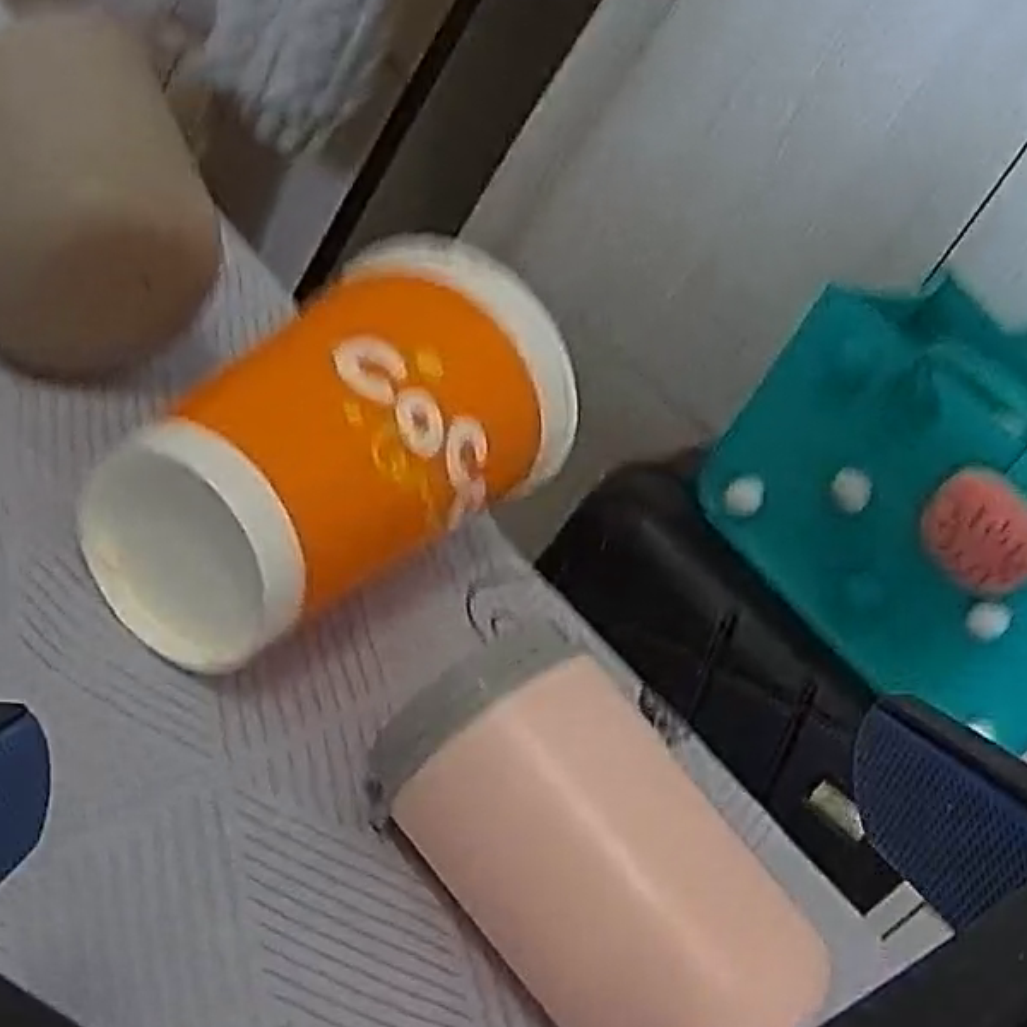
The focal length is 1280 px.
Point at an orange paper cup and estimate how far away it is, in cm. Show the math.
Pixel: (420, 394)
Edge pixels: (260, 346), (394, 565)
Span in pixels = sqrt((394 - 260)^2 + (565 - 346)^2) = 257 px
Physical span: about 6.5 cm
Depth = focal length * physical span / span in pixels = 1280 * 6.5 / 257 = 32.4 cm
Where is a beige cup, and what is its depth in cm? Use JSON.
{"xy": [534, 788], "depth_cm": 26.7}
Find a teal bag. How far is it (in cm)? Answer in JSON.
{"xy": [896, 394], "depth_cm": 74.4}
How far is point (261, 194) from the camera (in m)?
1.343
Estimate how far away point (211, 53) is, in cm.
116.0
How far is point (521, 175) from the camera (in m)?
1.069
